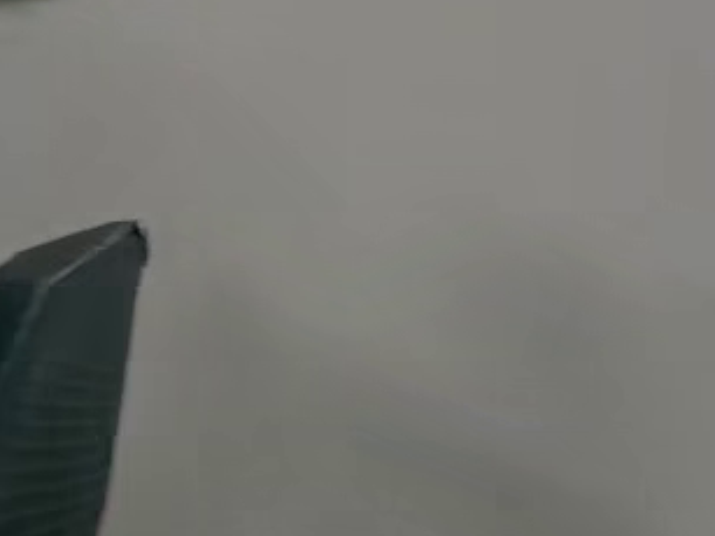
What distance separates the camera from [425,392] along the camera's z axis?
0.356 ft

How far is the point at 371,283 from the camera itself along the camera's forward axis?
0.121 m

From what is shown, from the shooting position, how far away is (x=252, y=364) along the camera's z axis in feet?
0.366

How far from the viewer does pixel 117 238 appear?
3.52 inches

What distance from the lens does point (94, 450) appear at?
79 mm

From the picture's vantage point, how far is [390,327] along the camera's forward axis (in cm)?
11.5

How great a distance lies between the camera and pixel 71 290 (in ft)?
0.252

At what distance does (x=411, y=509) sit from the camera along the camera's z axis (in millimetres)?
99

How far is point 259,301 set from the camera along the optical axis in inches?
4.66

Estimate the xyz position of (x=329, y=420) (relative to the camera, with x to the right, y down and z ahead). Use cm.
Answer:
(-0.3, 1.7, 10.7)
